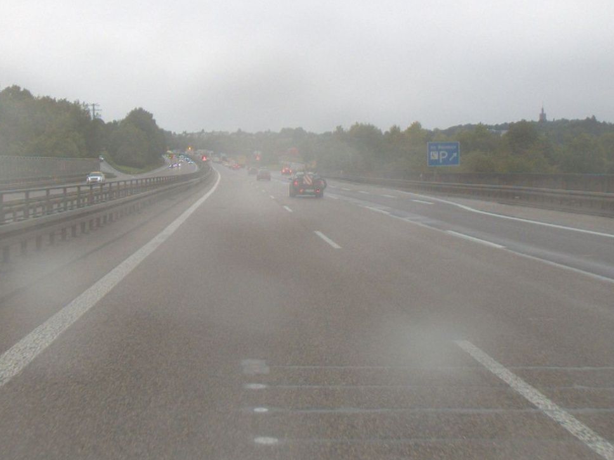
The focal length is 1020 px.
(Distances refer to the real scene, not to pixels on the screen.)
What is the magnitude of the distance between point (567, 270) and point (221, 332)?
8.49 m

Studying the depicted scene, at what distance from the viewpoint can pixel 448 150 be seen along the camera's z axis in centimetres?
7839

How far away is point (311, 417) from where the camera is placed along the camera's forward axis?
21.6 ft

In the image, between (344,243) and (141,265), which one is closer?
(141,265)

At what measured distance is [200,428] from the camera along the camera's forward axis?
6.29m

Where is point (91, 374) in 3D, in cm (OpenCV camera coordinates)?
(-167, 107, 795)

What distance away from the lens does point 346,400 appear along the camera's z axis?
23.4 feet

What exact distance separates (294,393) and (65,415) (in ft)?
5.34

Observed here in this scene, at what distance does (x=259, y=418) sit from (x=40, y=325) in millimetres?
4434

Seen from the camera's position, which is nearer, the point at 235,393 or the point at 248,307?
the point at 235,393

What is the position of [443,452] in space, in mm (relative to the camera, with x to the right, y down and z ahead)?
(767, 1192, 5875)

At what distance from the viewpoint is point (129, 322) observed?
10718mm

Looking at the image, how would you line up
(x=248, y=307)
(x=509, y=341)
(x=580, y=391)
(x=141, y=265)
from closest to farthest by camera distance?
(x=580, y=391) < (x=509, y=341) < (x=248, y=307) < (x=141, y=265)

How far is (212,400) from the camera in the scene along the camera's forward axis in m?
7.04

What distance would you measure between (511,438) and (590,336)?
4.25 m

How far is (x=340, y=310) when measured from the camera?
38.5 feet

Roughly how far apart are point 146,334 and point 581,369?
4039 millimetres

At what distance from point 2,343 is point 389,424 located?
4.31 m

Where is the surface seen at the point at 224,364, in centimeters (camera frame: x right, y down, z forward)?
(-66, 103, 828)

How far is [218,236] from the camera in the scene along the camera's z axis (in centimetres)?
2503

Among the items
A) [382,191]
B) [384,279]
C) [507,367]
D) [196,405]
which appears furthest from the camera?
[382,191]

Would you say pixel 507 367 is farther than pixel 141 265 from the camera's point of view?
No

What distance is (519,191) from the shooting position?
2090 inches
